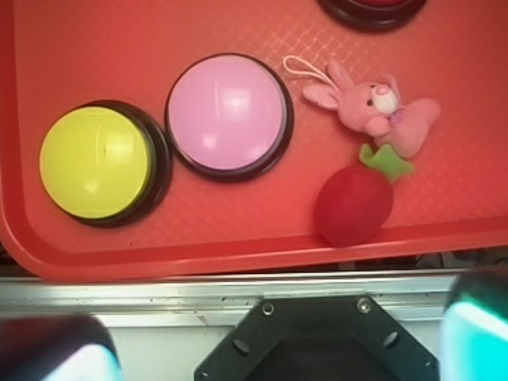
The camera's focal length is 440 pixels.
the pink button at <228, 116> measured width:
78 mm
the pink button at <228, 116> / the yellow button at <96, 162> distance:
87 mm
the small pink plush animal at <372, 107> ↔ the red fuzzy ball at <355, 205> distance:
62 mm
